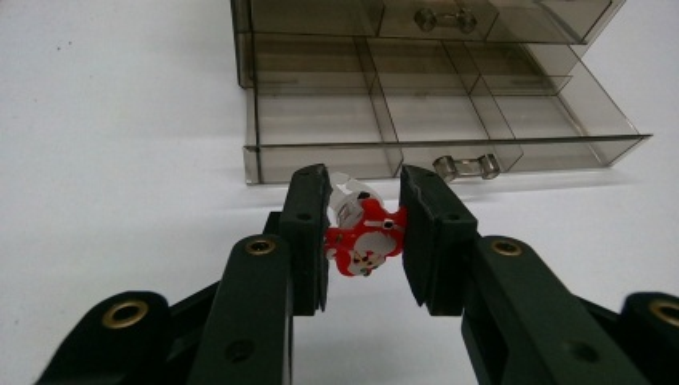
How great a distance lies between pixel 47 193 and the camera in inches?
6.34

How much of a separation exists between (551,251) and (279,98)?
17.6 cm

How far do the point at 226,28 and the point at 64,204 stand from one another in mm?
165

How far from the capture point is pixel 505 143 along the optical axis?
0.179m

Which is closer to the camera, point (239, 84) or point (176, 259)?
point (176, 259)

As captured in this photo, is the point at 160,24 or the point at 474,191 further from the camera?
the point at 160,24

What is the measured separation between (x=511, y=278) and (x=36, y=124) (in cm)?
23.2

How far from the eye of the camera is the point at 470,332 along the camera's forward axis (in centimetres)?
7.5

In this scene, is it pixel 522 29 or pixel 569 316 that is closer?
pixel 569 316

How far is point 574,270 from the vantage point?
0.175 m

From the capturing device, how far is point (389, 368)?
0.452 feet

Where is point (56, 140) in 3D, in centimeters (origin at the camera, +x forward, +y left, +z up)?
(17.9, 14.7, 2.7)

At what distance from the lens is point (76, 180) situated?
0.167m

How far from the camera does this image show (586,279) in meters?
0.173

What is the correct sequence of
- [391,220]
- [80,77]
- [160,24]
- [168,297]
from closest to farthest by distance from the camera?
1. [391,220]
2. [168,297]
3. [80,77]
4. [160,24]

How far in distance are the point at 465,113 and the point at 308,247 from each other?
0.190 metres

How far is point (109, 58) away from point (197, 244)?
5.92 inches

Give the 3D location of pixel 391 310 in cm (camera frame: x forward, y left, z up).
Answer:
(15.1, -2.3, -5.1)

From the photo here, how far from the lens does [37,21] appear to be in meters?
0.231

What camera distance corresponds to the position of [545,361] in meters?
0.047

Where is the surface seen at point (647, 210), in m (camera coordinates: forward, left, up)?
(0.205, -0.183, -0.011)

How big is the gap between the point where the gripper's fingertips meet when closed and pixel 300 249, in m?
0.040

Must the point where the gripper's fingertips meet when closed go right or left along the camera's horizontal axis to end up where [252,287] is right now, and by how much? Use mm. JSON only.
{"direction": "left", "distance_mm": 25}

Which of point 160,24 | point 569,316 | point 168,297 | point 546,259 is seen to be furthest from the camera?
point 160,24

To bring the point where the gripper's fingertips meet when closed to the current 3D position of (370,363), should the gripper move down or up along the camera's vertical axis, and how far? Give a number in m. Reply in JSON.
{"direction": "down", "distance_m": 0.060}

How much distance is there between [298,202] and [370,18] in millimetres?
149

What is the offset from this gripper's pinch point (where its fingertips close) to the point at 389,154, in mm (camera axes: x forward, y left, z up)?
(59, -15, 26)
